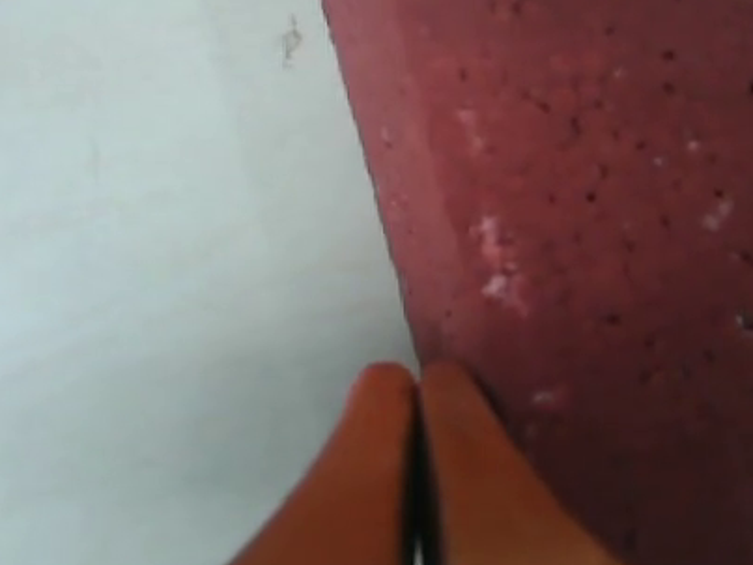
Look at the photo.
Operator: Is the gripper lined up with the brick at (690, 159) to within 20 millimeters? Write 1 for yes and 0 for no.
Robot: 0
